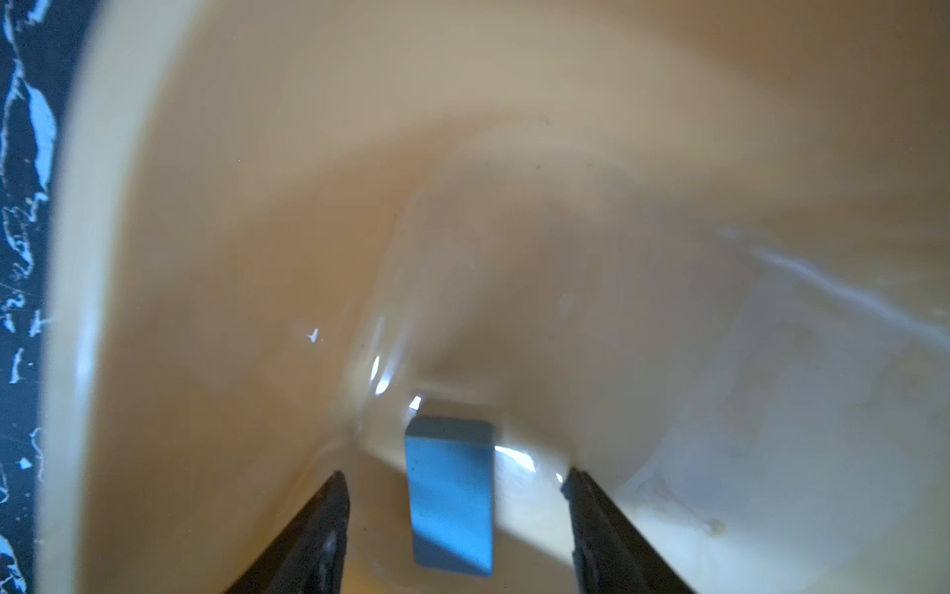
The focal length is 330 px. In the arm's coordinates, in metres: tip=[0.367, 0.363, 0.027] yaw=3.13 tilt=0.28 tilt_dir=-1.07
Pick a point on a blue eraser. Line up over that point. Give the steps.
Blue eraser: at (450, 446)
Going straight down, the gripper lands at: (464, 490)
Gap right in the picture: about -0.004 m
Gap up in the picture: about 0.015 m
Picture right, in the arm's axes = (cos(yaw), sin(yaw)) = (cos(3.13), sin(3.13)) = (-1.000, 0.012)
Picture up, in the arm's axes = (-sin(yaw), cos(yaw)) = (-0.012, -1.000)
Move = gap right * picture right + gap up * picture up = -0.004 * (-1.000, 0.012) + 0.015 * (-0.012, -1.000) = (0.004, -0.015) m
Goal = tip + move = (0.367, 0.363) + (0.004, -0.015) = (0.371, 0.348) m
Length of the move = sqrt(0.004^2 + (-0.015)^2) = 0.016 m
Lined up before the move (within 0.02 m)? 0.016 < 0.02, so yes
